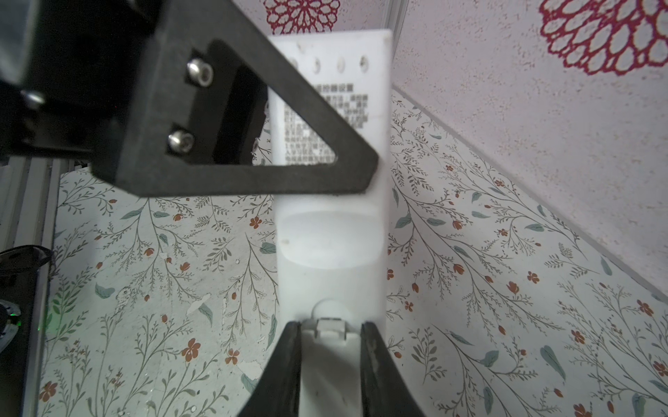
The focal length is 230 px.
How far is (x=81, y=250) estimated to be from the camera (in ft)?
1.029

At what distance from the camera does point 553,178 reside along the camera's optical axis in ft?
1.422

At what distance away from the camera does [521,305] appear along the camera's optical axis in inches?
12.25

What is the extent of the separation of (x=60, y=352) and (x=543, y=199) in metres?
0.738

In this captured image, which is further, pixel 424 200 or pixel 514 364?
pixel 424 200

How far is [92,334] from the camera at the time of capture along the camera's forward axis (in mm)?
259

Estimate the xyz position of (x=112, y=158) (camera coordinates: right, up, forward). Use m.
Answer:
(-0.068, 0.013, 0.072)

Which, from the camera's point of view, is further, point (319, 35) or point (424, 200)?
point (424, 200)

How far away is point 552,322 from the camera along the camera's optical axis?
0.988 ft

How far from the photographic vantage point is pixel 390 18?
58.3cm

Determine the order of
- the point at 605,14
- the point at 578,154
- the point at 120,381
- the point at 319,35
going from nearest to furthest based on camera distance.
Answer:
the point at 319,35
the point at 120,381
the point at 605,14
the point at 578,154

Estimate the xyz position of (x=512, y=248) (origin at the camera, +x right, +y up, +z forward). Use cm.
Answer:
(28.0, -6.7, 36.2)

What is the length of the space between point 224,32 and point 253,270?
0.289 m

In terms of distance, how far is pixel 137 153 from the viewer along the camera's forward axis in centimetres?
7.0

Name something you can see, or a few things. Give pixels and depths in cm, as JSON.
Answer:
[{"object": "remote control", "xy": [333, 249], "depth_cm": 9.5}, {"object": "cover latch", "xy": [331, 324], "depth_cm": 9.5}]

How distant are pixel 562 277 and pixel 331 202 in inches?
16.88

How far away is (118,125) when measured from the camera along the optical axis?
71mm

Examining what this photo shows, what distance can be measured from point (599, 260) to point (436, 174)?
268 mm
